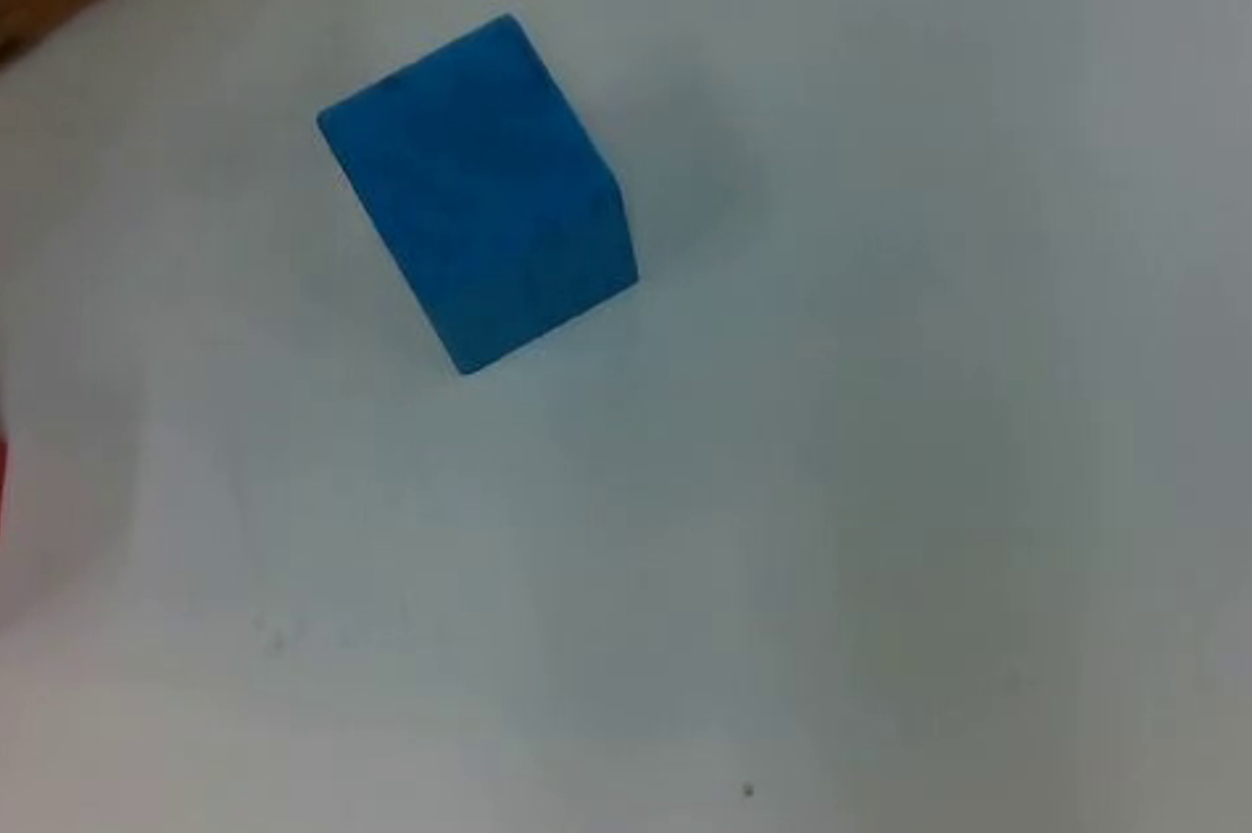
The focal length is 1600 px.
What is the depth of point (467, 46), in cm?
35.7
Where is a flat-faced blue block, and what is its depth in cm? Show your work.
Pixel: (486, 188)
Opposite edges: (418, 64), (562, 322)
Size in pixels = √((562 − 418)² + (322 − 64)²) = 295 px
True size ≈ 6.6 cm
Distance from the camera = focal length × true size ÷ size in pixels = 1600 × 6.6 ÷ 295 = 35.8 cm
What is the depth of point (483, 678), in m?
0.37
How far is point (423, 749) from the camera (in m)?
0.36
